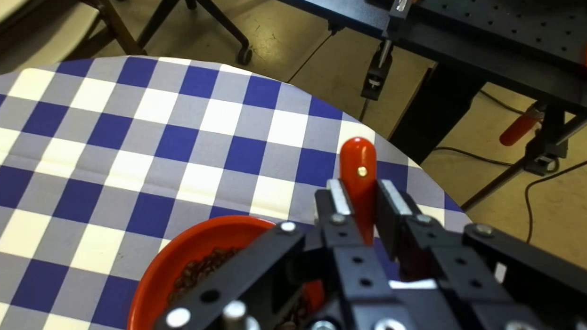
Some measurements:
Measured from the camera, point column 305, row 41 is 57.2 inches away.
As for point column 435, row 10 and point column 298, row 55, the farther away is point column 298, row 55.
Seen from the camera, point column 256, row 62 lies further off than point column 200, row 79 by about 37.5 inches.
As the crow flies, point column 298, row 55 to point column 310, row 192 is 45.1 inches.
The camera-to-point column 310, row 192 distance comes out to 14.8 inches.
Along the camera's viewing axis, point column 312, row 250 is 4.7 inches out.
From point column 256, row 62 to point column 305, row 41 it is 9.2 inches.
